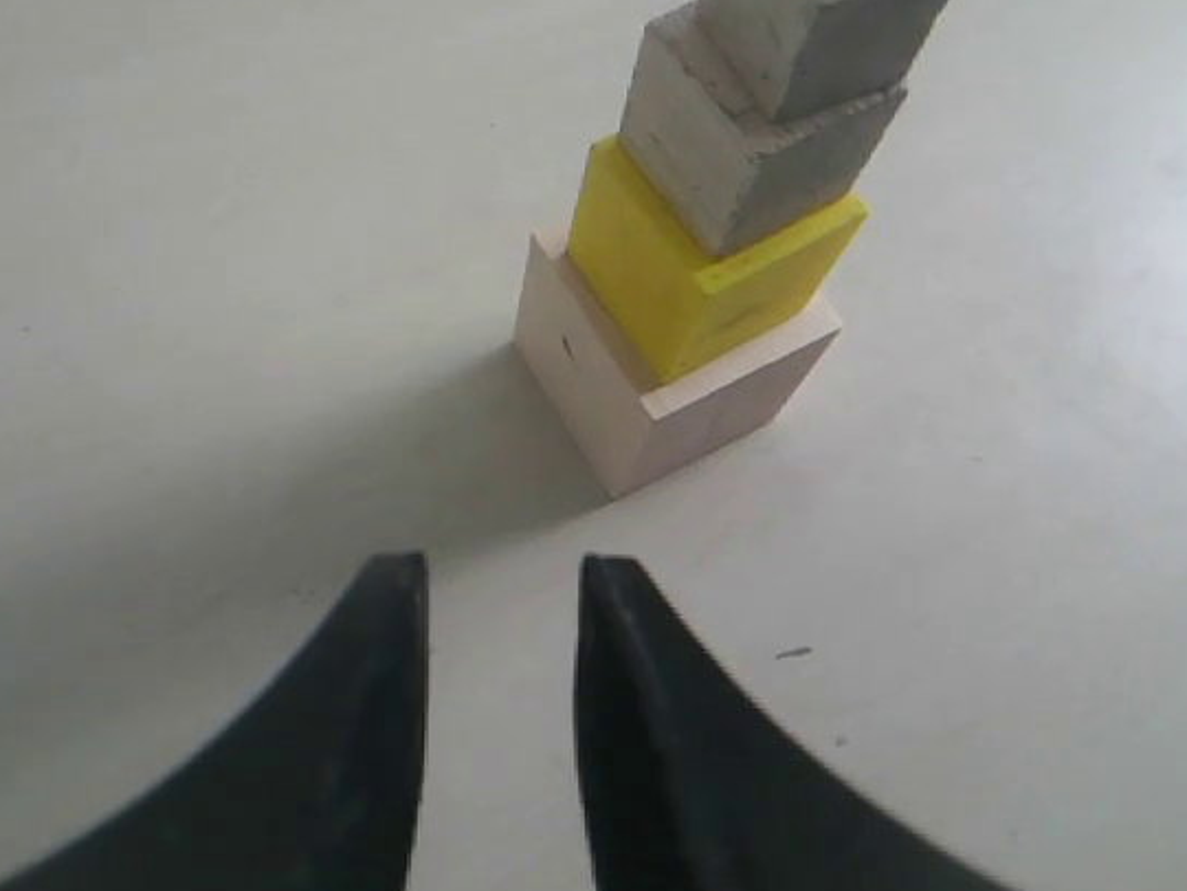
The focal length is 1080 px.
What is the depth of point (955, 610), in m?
0.406
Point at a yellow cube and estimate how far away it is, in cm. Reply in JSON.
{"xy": [686, 306], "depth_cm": 31.5}
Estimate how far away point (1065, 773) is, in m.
0.381
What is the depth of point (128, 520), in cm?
40.2
